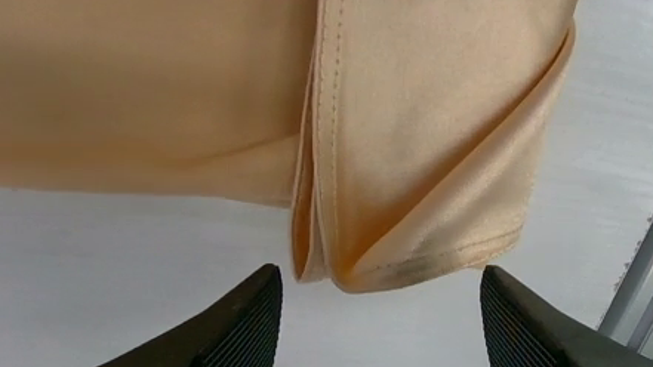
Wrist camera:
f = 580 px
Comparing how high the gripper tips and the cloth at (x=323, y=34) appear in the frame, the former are lower.
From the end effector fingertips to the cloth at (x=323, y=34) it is 0.07 m.
